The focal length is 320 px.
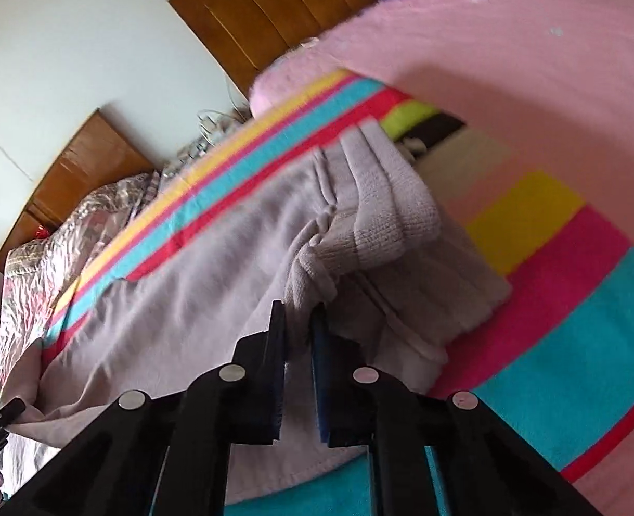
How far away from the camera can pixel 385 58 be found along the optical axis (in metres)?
0.63

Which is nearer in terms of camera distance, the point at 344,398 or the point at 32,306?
the point at 344,398

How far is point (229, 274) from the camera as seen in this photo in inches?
9.62

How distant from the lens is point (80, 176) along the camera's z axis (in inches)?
53.34

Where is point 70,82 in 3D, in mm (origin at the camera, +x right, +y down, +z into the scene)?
(-1231, -861, 1072)

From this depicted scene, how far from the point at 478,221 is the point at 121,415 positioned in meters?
0.21

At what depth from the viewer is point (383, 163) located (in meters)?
0.20

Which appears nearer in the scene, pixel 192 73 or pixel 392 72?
pixel 392 72

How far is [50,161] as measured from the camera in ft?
4.18

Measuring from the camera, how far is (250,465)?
0.15 m

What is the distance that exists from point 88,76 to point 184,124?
1.982 ft

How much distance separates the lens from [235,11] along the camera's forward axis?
1039 mm

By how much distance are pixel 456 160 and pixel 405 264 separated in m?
0.12

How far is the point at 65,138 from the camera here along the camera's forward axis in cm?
124.1

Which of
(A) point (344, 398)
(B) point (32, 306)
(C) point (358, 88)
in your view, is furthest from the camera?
(B) point (32, 306)

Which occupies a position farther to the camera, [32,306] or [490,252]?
[32,306]

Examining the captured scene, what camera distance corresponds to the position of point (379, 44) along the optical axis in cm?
71.5

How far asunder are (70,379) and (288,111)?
19.43 inches

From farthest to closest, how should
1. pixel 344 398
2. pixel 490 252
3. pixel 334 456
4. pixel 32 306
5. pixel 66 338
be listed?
pixel 32 306 > pixel 66 338 > pixel 490 252 > pixel 334 456 > pixel 344 398

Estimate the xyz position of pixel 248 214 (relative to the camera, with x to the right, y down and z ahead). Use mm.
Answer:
(-56, -35, 258)

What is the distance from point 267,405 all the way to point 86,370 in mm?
383

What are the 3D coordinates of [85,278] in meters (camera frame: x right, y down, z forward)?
(-0.464, 0.050, 0.523)

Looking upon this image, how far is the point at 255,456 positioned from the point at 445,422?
132 mm
